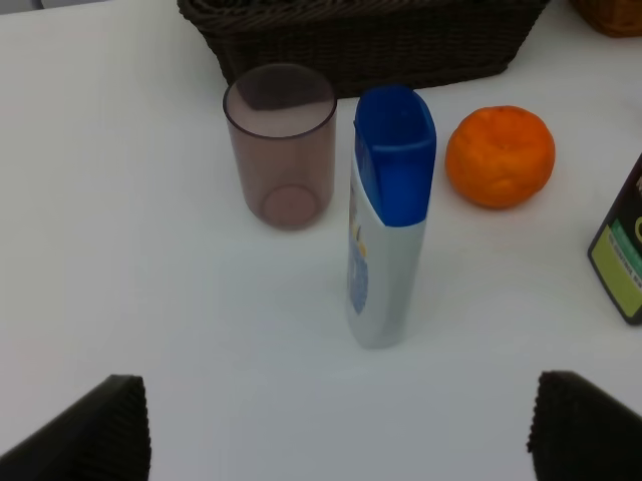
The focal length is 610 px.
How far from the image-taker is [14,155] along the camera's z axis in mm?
480

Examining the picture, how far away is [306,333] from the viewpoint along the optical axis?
1.280ft

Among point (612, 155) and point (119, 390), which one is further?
point (612, 155)

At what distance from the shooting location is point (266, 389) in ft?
1.209

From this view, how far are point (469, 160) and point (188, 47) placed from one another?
28.9 cm

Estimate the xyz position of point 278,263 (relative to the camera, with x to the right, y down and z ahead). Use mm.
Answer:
(-29, 17, 422)

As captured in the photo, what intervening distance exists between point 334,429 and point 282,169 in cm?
15.8

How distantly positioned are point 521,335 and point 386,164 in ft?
0.625

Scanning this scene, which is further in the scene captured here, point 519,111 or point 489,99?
point 489,99

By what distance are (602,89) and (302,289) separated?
1.049 feet

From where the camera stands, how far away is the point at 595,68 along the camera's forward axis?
53.9 cm

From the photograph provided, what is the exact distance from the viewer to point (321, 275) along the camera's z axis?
41.6 cm

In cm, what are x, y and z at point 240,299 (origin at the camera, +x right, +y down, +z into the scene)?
(-5.3, 4.1, 40.5)

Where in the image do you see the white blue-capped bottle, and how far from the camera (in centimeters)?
(389,216), 27.1 centimeters

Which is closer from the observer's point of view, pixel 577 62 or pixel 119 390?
pixel 119 390

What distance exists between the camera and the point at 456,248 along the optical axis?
0.429 metres

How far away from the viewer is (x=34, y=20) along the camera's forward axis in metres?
0.581

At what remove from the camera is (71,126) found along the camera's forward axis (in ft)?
1.635
